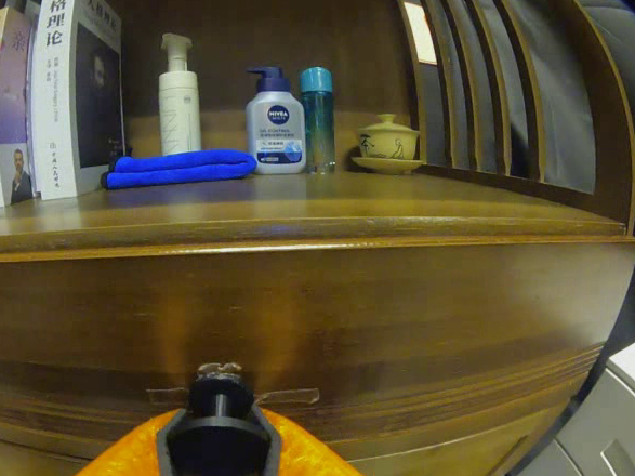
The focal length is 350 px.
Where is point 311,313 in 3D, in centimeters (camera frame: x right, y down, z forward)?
(-0.2, 3.0, 12.3)

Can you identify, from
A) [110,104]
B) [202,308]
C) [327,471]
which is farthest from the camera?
[110,104]

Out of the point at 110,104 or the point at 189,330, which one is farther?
the point at 110,104

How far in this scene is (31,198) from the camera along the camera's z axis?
24.5 centimetres

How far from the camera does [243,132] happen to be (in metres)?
0.44

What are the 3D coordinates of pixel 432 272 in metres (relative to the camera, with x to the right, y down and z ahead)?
(0.044, 0.013, 0.128)

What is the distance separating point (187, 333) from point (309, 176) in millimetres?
245

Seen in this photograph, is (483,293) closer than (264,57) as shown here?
Yes

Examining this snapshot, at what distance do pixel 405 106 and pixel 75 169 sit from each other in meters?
0.44

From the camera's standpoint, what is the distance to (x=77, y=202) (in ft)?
0.62

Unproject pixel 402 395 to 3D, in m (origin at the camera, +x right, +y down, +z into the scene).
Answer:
(0.042, 0.078, 0.142)

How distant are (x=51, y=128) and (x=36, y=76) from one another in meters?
0.06

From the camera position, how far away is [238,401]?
0.12m

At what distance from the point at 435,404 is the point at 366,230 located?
4.08 inches

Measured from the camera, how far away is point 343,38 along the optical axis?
0.44 m

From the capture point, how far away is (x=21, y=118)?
0.22 meters

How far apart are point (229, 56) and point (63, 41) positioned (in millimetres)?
251

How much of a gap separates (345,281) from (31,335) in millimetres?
128

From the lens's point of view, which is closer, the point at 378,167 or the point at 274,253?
the point at 274,253

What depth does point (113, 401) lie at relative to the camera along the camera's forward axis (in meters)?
0.12

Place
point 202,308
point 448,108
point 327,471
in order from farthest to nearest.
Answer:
point 448,108 → point 202,308 → point 327,471

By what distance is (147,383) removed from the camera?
0.12 meters

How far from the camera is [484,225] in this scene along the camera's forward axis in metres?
0.14
